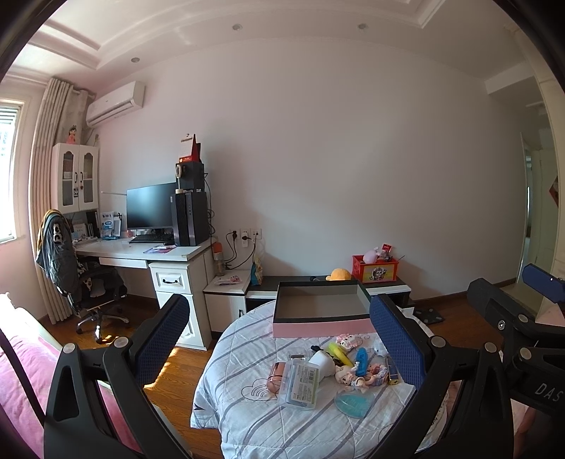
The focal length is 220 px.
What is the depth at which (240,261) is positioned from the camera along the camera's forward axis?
66.96 inches

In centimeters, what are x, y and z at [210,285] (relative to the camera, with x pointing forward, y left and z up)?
(145.7, 47.3, -37.6)

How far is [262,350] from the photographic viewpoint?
0.45 metres

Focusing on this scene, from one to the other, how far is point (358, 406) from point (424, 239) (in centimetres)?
177.8

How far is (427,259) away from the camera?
5.324 ft

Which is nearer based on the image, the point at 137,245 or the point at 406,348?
the point at 406,348

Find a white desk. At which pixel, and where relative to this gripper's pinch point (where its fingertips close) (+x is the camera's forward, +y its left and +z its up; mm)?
(141,252), offset (1117, 910, -101)

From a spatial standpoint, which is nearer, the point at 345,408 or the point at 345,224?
the point at 345,408

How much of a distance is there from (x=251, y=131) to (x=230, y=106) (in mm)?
312

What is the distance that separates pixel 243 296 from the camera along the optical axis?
1.36m

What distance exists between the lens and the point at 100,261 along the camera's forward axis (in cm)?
123.5

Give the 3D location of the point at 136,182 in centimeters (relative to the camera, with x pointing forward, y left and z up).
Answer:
(168.4, 131.7, 47.3)

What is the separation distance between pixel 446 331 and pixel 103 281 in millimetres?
2760

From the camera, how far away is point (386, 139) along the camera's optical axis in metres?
1.50

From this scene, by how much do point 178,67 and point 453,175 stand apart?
2.81m

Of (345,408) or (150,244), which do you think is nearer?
(345,408)

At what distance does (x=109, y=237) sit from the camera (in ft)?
5.55

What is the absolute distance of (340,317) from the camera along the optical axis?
485 mm

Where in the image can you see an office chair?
(81, 282)
